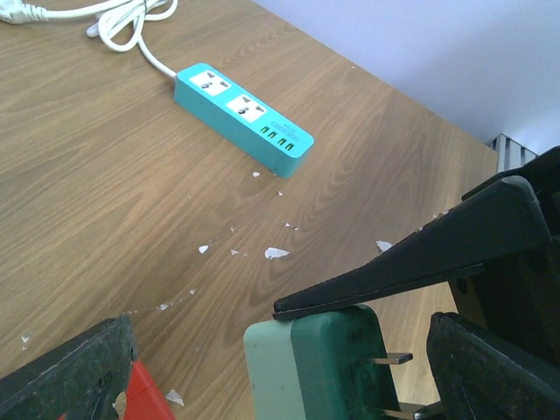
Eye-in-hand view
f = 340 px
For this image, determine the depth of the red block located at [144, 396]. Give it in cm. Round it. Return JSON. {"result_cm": 16}
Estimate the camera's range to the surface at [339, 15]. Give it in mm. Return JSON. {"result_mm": 580}
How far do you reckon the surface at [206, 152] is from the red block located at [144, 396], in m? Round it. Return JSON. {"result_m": 0.24}
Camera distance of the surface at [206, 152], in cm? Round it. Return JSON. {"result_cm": 35}
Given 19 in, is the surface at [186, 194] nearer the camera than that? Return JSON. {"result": true}
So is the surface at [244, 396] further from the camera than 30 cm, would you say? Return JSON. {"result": false}
